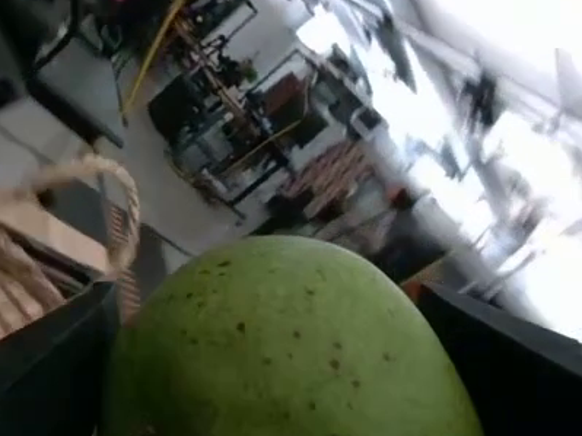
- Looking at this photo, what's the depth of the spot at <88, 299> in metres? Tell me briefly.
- 0.09 m from the camera.
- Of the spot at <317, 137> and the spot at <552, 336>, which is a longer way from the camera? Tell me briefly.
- The spot at <317, 137>, it's more distant.
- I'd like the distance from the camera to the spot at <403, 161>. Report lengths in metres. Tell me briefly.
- Looks like 4.88 m.
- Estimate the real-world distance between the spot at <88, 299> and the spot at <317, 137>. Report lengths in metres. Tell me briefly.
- 4.97 m or so.
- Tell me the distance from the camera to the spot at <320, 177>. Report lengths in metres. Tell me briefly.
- Looks like 4.96 m.
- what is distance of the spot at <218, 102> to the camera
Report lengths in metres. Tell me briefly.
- Looks like 5.13 m.
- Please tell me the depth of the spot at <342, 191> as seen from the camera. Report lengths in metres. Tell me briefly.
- It's 4.93 m away.
